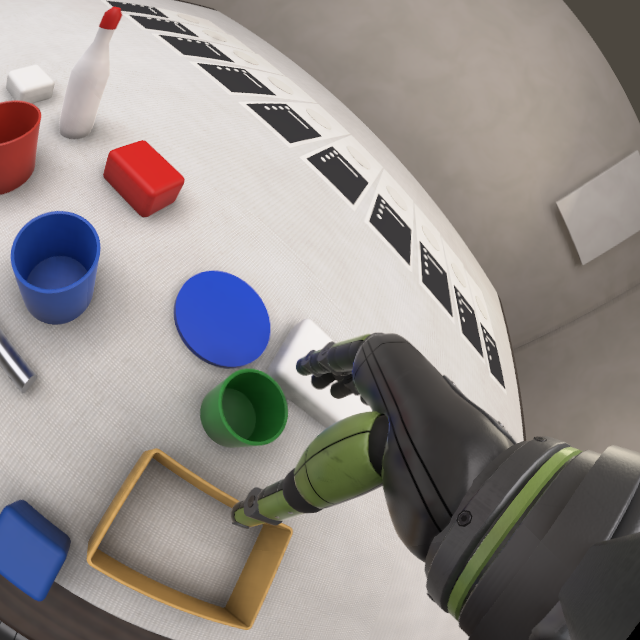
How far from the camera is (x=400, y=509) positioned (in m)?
0.069

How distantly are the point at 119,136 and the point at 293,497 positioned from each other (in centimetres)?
45.8

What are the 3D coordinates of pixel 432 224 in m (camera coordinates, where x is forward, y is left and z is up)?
(1.123, -0.465, 0.394)

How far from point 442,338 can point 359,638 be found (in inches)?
24.50

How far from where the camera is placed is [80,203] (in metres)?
0.226

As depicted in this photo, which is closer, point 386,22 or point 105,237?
point 105,237

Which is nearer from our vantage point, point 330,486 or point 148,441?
point 330,486

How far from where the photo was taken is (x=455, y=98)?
145.6 cm

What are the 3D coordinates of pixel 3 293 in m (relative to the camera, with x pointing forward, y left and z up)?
(0.147, 0.268, 0.022)

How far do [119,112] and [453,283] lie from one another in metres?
1.013

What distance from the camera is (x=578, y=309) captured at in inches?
78.81

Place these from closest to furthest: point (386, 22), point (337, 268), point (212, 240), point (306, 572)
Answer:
point (306, 572) → point (212, 240) → point (337, 268) → point (386, 22)

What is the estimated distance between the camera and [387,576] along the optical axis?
0.275 m

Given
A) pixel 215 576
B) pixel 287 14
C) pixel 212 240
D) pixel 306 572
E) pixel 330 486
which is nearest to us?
pixel 330 486

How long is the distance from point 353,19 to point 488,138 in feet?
4.134

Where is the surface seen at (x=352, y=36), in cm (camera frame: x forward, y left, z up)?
(136.6, -22.3, 194.5)

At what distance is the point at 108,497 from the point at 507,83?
2.458 metres

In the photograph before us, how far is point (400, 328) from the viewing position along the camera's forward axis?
1.782 ft

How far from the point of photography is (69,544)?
0.108 m

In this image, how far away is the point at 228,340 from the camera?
286 mm

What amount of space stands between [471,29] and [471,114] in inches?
25.57

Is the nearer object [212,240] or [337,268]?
[212,240]

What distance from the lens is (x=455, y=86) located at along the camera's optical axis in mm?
1400
